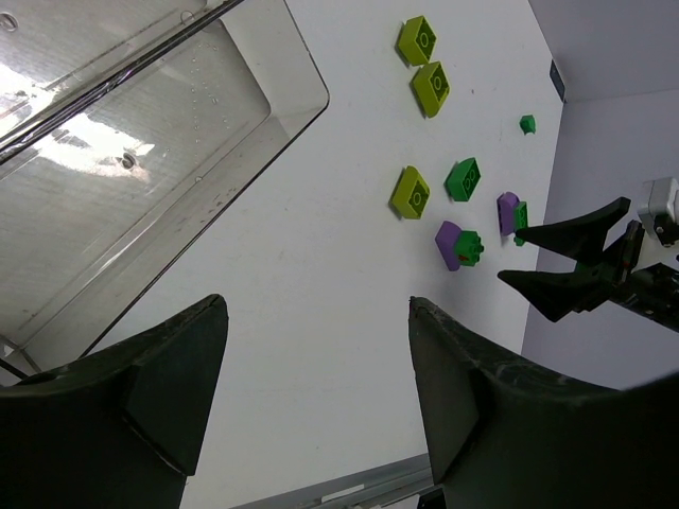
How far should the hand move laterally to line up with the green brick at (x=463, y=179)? Right: 16.3 centimetres.
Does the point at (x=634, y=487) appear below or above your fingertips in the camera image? Below.
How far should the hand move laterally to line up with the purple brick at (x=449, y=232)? Right: 14.8 centimetres.
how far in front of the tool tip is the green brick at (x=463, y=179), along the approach 31.5 centimetres.
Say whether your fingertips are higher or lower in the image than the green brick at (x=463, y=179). Lower.
